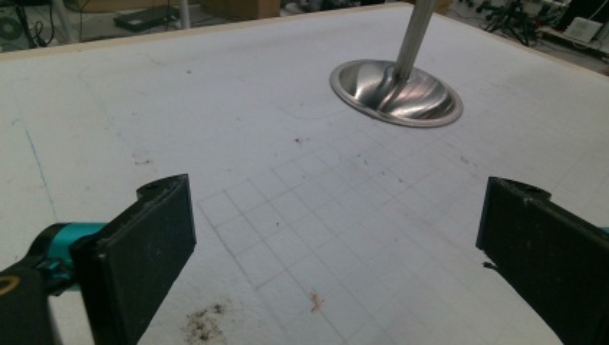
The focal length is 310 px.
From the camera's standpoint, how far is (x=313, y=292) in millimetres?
168

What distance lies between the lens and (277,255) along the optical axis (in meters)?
0.182

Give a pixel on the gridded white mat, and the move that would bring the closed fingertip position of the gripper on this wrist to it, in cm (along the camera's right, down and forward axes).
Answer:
[252, 144], offset (-5.2, -3.0, 14.0)

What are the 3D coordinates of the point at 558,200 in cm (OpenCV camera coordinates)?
(20.5, 2.3, 25.0)

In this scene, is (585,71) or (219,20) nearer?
(585,71)

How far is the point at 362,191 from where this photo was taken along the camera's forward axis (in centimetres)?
22.9

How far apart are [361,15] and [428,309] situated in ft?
1.728

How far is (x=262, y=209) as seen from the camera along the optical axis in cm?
20.6

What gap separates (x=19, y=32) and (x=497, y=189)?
1.704 metres

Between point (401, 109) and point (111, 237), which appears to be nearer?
point (111, 237)

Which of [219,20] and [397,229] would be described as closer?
[397,229]

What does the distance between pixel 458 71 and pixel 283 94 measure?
10.26 inches

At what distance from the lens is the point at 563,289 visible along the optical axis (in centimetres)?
6.9

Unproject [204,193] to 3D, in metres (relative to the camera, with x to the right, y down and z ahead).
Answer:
(-0.068, 0.014, 0.210)

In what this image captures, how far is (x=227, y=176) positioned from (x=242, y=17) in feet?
7.111

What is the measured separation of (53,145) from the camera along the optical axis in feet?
0.738

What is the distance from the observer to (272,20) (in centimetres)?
47.9

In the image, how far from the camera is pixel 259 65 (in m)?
0.361
